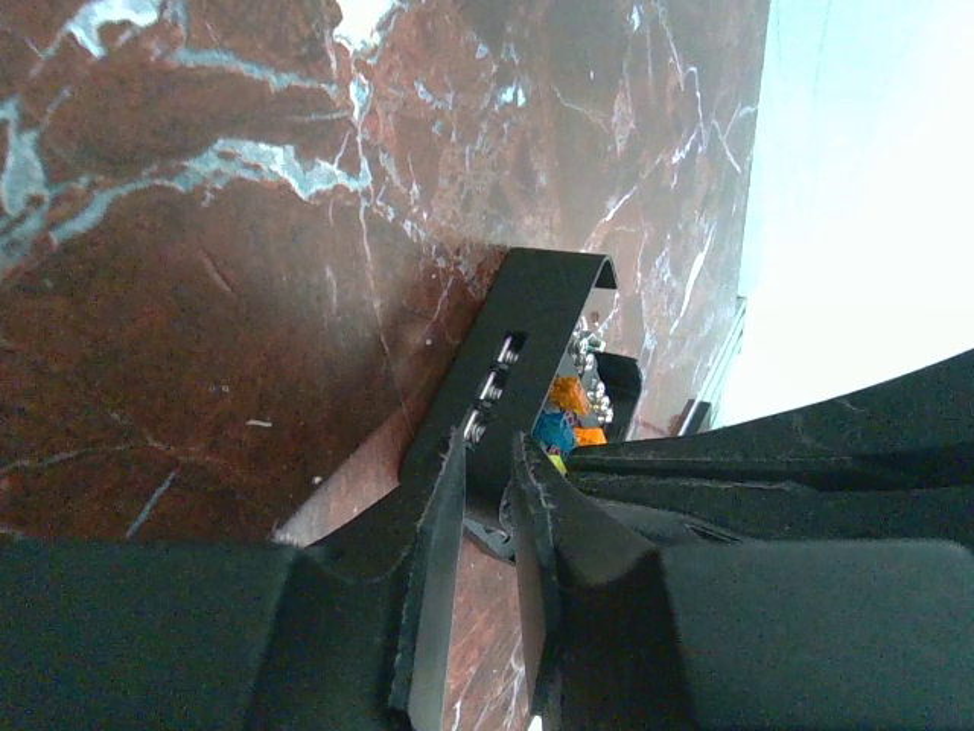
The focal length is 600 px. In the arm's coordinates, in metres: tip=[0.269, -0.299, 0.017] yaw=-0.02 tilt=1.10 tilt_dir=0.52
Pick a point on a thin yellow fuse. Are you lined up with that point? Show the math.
Thin yellow fuse: pixel (569, 396)
Going straight down, the gripper lands at: (401, 419)
Offset right in the picture ≈ 0.040 m
Offset up in the picture ≈ -0.002 m
Picture right, in the arm's axes = (cos(yaw), sin(yaw)) = (cos(-0.02), sin(-0.02)) = (1.000, -0.020)
Picture up, in the arm's axes = (-sin(yaw), cos(yaw)) = (0.020, 1.000)
Move = offset right · picture right + offset up · picture up = 0.040 · (1.000, -0.020) + (-0.002) · (0.020, 1.000) = (0.040, -0.003) m
Goal = tip + move = (0.269, -0.299) + (0.040, -0.003) = (0.309, -0.302) m
Distance to move = √(0.040² + (-0.003)²) = 0.040 m
Lined up (within 0.02 m)? 0.040 ≥ 0.02, so no
